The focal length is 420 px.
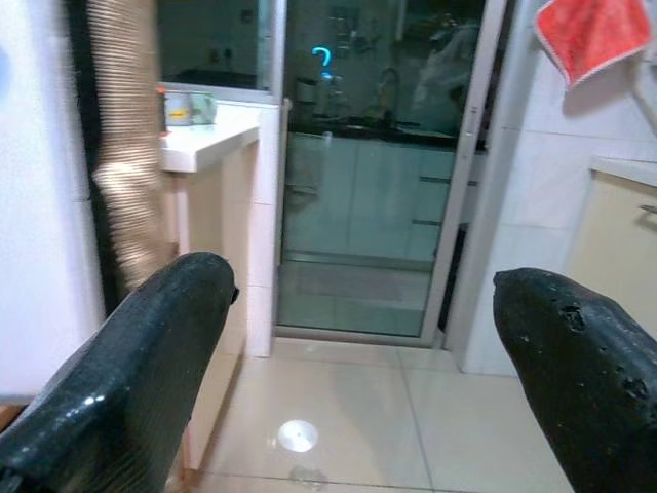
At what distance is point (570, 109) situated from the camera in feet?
3.295

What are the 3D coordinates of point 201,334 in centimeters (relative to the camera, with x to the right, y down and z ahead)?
(-2.4, 1.7, 7.9)

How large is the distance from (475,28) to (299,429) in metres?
1.152

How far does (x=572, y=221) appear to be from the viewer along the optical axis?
111.0cm

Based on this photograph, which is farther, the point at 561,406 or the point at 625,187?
the point at 625,187

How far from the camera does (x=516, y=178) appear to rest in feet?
3.572

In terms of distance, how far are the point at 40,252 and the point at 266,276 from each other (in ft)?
2.576

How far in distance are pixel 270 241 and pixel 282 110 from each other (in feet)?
1.184

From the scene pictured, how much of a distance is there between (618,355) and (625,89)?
1185mm

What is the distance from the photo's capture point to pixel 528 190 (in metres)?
1.093

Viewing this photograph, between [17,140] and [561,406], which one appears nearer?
[561,406]

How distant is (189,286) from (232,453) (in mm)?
1047

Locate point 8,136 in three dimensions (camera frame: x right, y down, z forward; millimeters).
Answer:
(-300, -100, 388)

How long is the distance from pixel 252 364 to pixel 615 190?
42.58 inches

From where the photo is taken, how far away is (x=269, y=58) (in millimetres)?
1073

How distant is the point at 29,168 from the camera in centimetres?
40.2

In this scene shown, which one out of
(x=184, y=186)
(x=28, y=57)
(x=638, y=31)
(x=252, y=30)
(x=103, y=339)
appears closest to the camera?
(x=103, y=339)

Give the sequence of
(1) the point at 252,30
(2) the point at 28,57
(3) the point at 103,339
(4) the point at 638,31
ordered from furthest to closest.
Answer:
(1) the point at 252,30 → (4) the point at 638,31 → (2) the point at 28,57 → (3) the point at 103,339

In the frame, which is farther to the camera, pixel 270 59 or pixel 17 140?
pixel 270 59

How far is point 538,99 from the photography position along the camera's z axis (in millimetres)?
1007

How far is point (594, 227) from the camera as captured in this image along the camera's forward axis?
3.485 feet

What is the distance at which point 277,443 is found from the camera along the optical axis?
1.018m

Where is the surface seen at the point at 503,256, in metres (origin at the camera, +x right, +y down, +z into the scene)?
(0.491, 0.038, 1.168)
